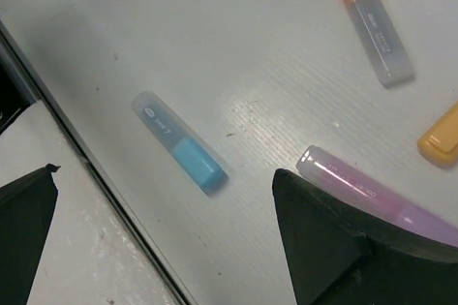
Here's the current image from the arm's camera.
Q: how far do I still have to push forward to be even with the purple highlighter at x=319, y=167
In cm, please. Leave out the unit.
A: 7.3
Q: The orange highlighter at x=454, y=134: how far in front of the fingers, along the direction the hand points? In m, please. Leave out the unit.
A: 0.071
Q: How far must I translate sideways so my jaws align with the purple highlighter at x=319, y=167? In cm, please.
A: 10.7 right
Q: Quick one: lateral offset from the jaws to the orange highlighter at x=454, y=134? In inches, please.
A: 7.1 right
